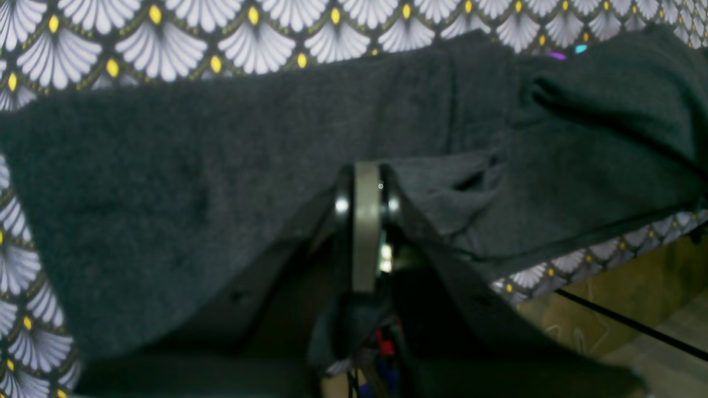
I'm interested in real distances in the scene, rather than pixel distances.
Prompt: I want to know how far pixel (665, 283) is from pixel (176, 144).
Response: About 86.6 in.

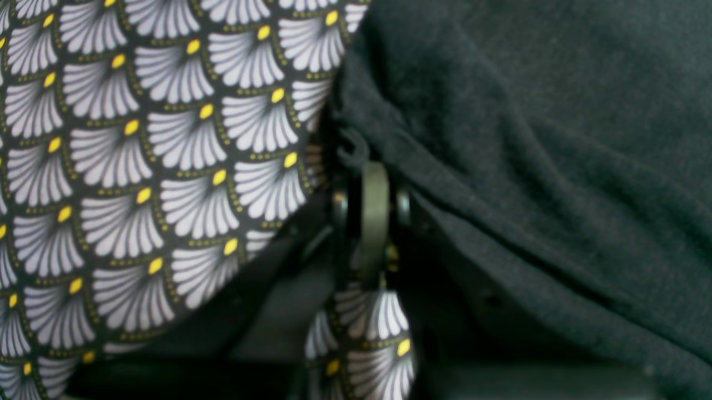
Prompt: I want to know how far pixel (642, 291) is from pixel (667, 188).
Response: About 1.6 in.

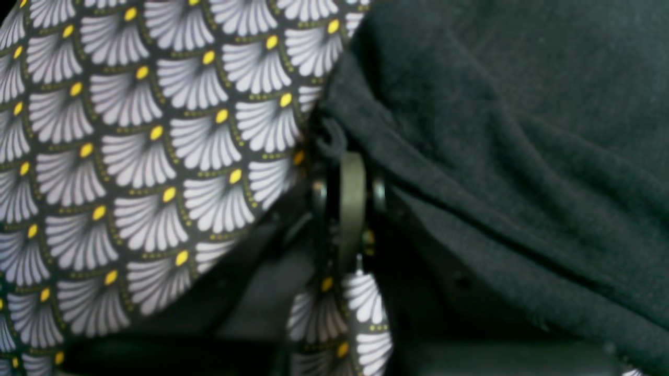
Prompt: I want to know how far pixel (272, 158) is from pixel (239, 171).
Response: About 0.6 in.

